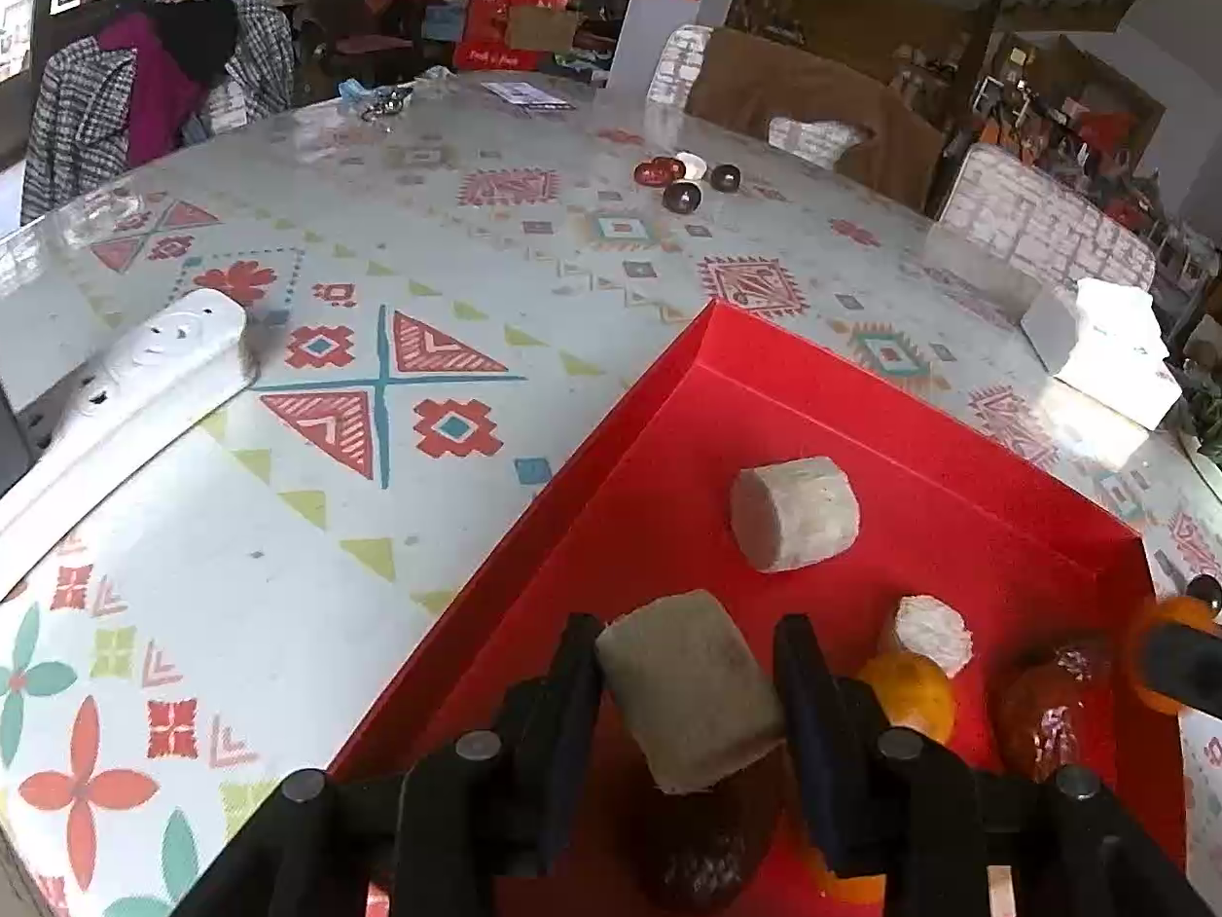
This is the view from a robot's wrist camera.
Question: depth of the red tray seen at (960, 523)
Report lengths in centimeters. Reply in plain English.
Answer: The red tray seen at (960, 523) has a depth from the camera of 24.0 cm.

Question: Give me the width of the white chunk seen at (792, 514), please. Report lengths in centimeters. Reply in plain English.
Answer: Width-wise, the white chunk seen at (792, 514) comes in at 4.0 cm.

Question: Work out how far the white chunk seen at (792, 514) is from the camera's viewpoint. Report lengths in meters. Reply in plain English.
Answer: The z-distance from the camera to the white chunk seen at (792, 514) is 0.174 m.

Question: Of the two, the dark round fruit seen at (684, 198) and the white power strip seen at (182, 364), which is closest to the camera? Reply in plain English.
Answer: In the comparison between the dark round fruit seen at (684, 198) and the white power strip seen at (182, 364), the closer to the camera is the white power strip.

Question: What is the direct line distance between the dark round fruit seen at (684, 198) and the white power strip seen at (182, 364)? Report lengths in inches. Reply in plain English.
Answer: The distance separating the dark round fruit seen at (684, 198) and the white power strip seen at (182, 364) is roughly 13.1 in.

